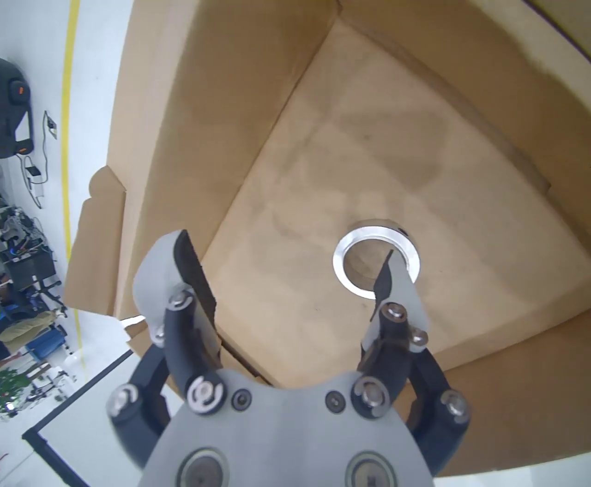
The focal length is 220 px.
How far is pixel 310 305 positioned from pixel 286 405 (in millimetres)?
127

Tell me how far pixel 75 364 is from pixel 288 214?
5.408 meters

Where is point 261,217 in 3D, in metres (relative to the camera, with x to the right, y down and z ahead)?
(-0.020, -0.022, 0.169)

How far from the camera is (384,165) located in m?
0.118

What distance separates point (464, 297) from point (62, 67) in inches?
80.34

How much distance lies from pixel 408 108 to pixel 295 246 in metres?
0.105

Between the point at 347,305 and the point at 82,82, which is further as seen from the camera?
the point at 82,82

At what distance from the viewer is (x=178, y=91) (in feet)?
0.288

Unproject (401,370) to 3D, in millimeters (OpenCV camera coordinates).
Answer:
(35, 39, 67)

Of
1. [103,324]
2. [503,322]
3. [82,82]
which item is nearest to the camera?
[503,322]

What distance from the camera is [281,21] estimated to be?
0.289 ft

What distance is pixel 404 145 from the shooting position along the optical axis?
4.37 inches

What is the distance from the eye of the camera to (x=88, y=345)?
3121 mm

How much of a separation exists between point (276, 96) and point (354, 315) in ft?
0.503

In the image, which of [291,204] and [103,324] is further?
[103,324]

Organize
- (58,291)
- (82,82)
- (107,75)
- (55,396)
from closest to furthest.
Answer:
(107,75) < (82,82) < (58,291) < (55,396)

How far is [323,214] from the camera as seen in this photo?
0.478ft

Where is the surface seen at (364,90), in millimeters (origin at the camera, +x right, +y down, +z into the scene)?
(39, -79, 109)

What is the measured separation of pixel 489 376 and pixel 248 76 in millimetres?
215

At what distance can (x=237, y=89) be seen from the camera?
102mm

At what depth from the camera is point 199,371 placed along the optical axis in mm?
63

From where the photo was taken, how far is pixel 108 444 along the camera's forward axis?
16.81 inches

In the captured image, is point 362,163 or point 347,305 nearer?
point 362,163
